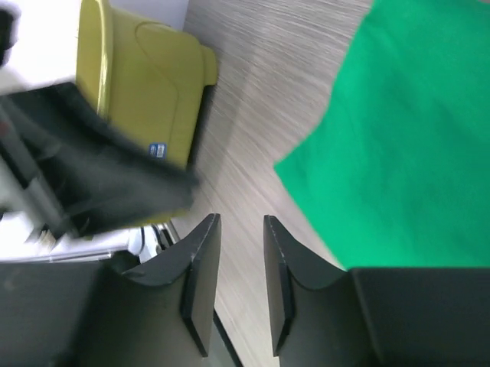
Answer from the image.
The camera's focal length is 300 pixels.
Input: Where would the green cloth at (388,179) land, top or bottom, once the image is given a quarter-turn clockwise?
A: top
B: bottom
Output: B
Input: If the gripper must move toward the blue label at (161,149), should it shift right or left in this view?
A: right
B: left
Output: B
